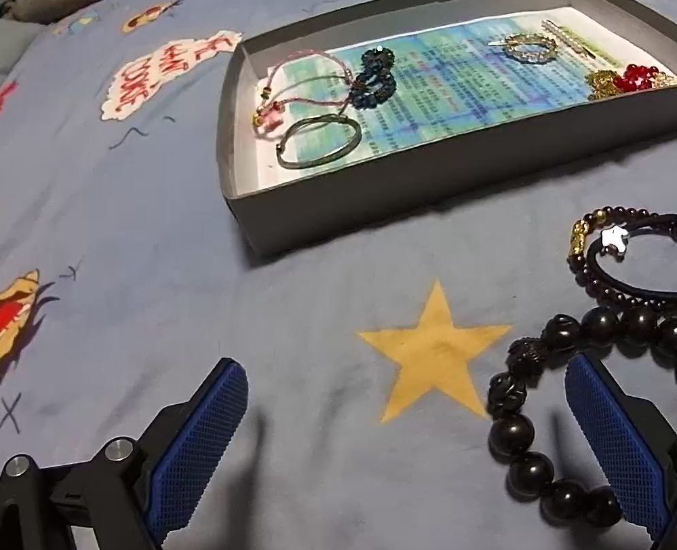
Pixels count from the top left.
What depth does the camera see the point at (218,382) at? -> 0.107 m.
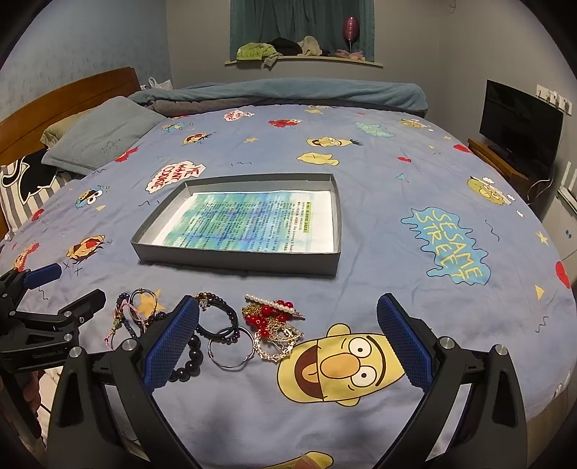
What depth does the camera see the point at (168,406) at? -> 0.155 m.
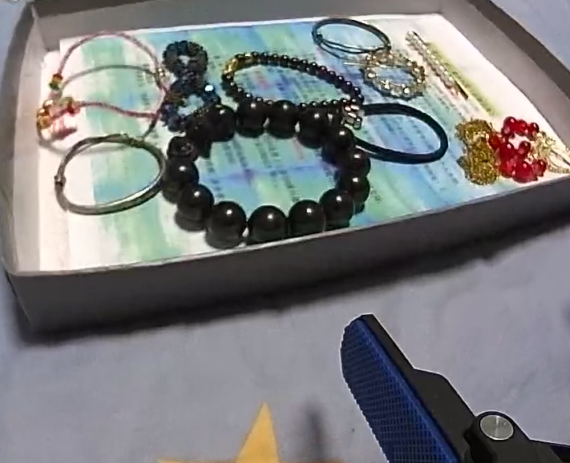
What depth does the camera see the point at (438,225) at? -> 0.172 m.
